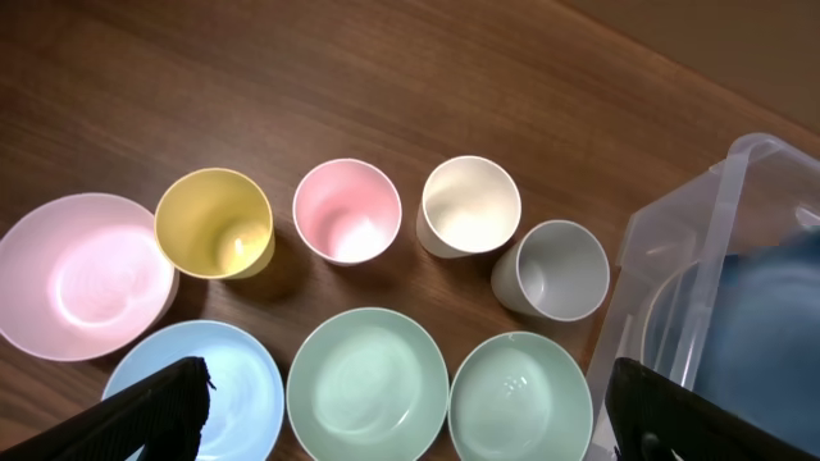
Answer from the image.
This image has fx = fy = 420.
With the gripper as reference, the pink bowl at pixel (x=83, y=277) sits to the left.
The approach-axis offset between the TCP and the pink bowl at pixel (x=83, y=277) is 21.2 centimeters.
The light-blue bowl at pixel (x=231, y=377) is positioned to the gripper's left.
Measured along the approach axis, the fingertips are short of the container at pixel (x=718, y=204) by 20.2 centimeters.
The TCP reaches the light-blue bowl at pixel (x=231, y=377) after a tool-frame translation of 14.4 centimeters to the left, 17.9 centimeters down and 17.6 centimeters forward.
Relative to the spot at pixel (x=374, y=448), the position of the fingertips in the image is higher.
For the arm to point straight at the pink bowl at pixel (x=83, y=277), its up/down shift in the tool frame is 10.7 centimeters down.
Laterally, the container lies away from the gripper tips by 21.9 centimeters to the right.
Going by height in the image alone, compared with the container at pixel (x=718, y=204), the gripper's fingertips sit lower.
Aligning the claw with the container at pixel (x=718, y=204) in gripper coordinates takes 21.9 centimeters to the right and 3.9 centimeters down.
